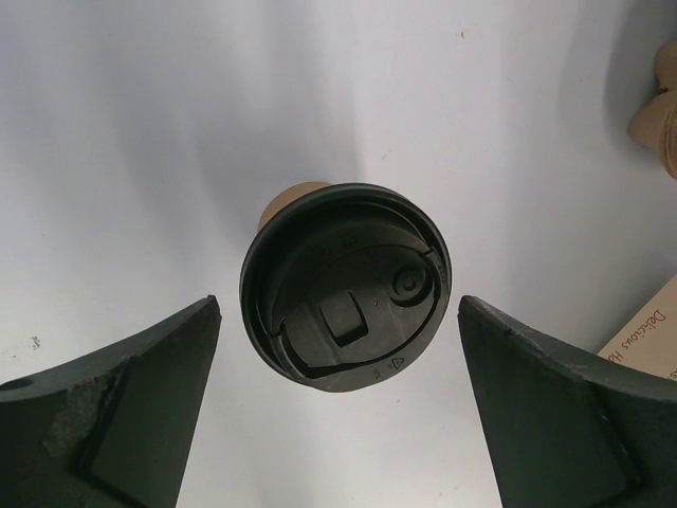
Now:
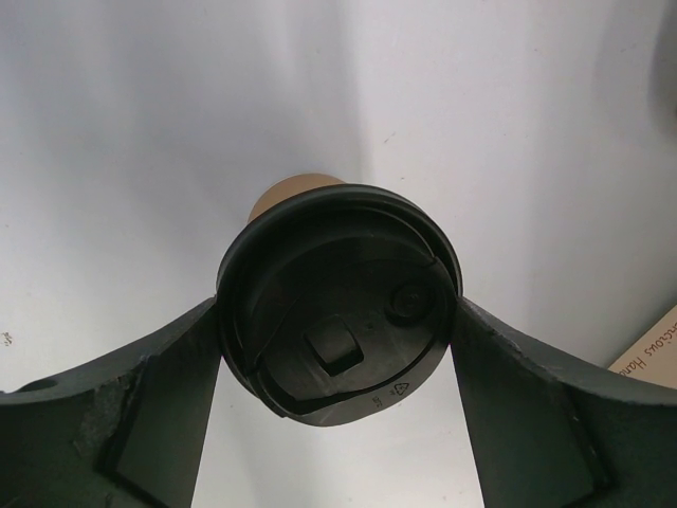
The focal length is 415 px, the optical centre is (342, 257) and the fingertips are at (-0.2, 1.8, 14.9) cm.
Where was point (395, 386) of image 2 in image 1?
[392, 360]
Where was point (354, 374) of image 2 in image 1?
[359, 346]
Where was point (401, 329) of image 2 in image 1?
[401, 308]
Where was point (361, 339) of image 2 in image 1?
[367, 314]
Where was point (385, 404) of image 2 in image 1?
[383, 376]
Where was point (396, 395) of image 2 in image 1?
[393, 368]
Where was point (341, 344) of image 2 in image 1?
[349, 319]
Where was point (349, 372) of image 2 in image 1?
[355, 344]
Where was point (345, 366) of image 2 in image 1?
[351, 339]
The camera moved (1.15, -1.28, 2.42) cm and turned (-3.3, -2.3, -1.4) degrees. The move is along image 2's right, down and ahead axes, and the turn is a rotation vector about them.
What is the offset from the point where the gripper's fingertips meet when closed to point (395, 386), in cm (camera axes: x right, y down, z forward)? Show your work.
Same point in image 1: (392, 360)
Lens distortion: small
Without the rotation = (392, 360) rotated by (3.3, 2.3, 1.4) degrees = (406, 337)
Disparity in y = 337 − 386 = -49 px
Pixels from centre = 337 − 257 = 80 px
Depth = (focal length × move down − pixels from centre × move ahead) / disparity = (415 × (-1.28) − 80 × 2.42) / (-49) = (-531.2 − 193.6) / (-49) = -724.8 / (-49) = 14.8 cm
Right of the camera = (x − centre x) × depth / focal length = (395 − 342) × 14.8 / 415 = 1.9 cm
Down from the camera = (y − centre y) × depth / focal length = (386 − 257) × 14.8 / 415 = 4.6 cm
Offset = (right, down, depth) − fingertips = (1.9, 4.6, 14.8) − (-0.2, 1.8, 14.9) = (2.1, 2.8, -0.1) cm
Between the fingers? maybe
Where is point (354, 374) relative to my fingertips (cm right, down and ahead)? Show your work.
Same point in image 1: (359, 346)
Lens distortion: small
Without the rotation = (359, 346) rotated by (3.3, 2.3, 1.4) degrees = (374, 322)
Disparity in y = 322 − 374 = -52 px
Pixels from centre = 322 − 257 = 65 px
Depth = (focal length × move down − pixels from centre × move ahead) / disparity = (415 × (-1.28) − 65 × 2.42) / (-52) = (-531.2 − 157.3) / (-52) = -688.5 / (-52) = 13.2 cm
Right of the camera = (x − centre x) × depth / focal length = (354 − 342) × 13.2 / 415 = 0.4 cm
Down from the camera = (y − centre y) × depth / focal length = (374 − 257) × 13.2 / 415 = 3.7 cm
Offset = (right, down, depth) − fingertips = (0.4, 3.7, 13.2) − (-0.2, 1.8, 14.9) = (0.6, 1.9, -1.7) cm
Between the fingers? maybe
